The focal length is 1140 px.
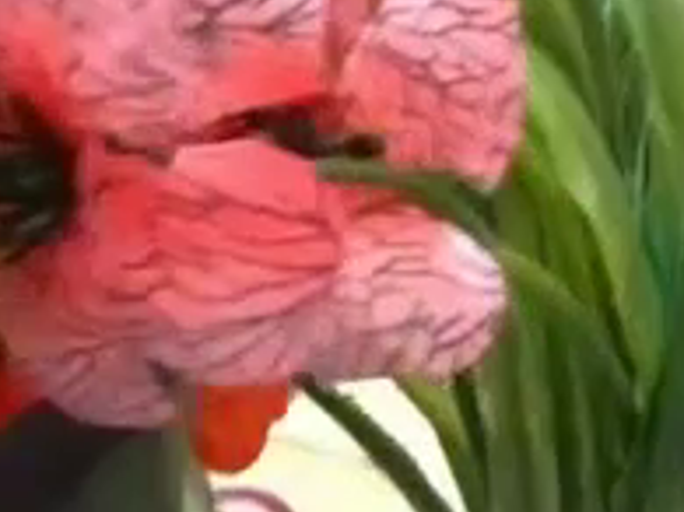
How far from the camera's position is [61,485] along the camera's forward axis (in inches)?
2.93

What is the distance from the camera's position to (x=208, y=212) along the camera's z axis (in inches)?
3.05

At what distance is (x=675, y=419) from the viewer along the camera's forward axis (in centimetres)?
10.5

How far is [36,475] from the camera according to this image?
76 millimetres

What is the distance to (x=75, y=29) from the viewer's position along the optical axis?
2.86 inches
